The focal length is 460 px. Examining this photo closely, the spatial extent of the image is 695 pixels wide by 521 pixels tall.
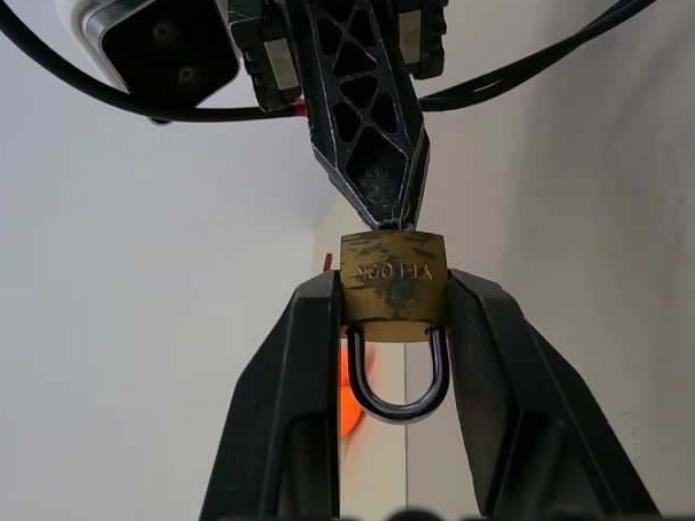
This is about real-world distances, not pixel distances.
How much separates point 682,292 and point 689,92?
0.082 meters

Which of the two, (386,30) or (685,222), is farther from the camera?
(685,222)

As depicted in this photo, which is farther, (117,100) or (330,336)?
(117,100)

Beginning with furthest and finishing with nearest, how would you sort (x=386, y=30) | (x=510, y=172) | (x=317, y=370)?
(x=510, y=172) → (x=386, y=30) → (x=317, y=370)

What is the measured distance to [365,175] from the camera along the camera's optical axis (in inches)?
4.23

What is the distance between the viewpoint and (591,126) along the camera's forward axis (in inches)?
8.93

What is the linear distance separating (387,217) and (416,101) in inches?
1.19

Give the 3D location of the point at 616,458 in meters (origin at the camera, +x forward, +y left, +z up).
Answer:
(0.057, -0.035, -0.026)

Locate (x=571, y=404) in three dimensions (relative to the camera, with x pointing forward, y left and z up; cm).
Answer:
(6.2, -3.1, -2.0)

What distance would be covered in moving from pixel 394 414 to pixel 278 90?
0.356ft

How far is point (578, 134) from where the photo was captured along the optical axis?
0.235 m

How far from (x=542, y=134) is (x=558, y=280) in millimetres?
99

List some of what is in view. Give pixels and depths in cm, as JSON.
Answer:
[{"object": "brass padlock", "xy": [392, 287], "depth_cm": 9.2}]

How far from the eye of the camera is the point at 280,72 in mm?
138

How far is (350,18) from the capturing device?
0.383ft

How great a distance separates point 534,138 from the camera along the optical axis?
0.276 meters

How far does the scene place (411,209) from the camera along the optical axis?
108mm

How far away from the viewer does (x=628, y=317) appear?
0.567ft
